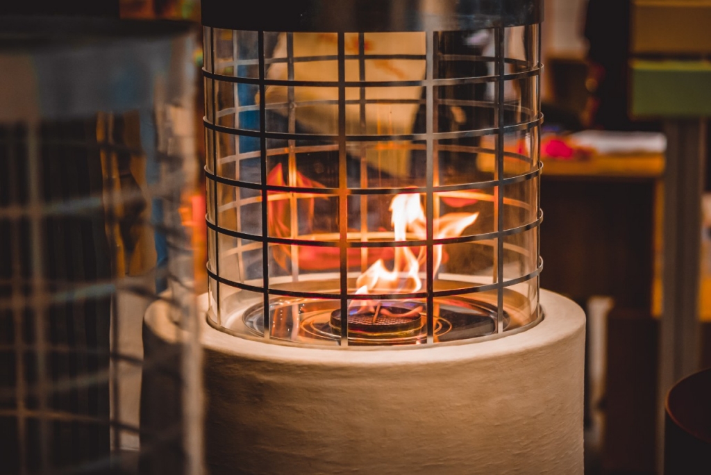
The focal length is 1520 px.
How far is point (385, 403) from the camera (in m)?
1.74
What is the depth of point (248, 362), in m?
1.77
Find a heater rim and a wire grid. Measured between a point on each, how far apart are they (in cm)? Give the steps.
Heater rim: pixel (372, 357), depth ≈ 175.1 cm
Wire grid: pixel (339, 147), depth ≈ 175.1 cm
Difference across the image ≈ 24.5 cm
Depth difference = 175.1 − 175.1 = 0.0 cm
Straight-line distance = √(difference across the image² + depth difference²) = √(24.5² + 0.0²) = 24.5 cm
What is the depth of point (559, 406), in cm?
184.3
